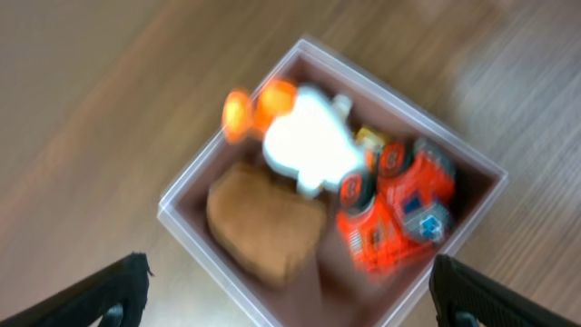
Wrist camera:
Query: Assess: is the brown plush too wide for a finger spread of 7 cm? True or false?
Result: True
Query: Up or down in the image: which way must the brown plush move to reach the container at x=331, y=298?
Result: down
